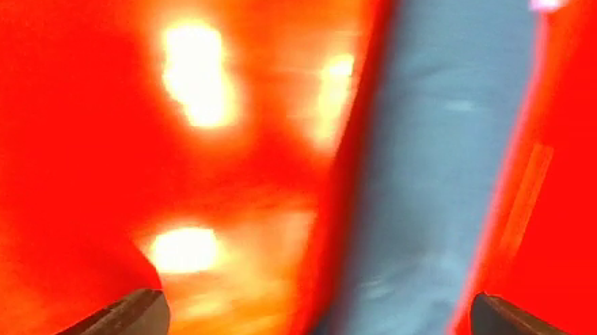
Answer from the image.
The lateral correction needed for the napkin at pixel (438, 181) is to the right.
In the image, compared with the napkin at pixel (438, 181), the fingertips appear lower.
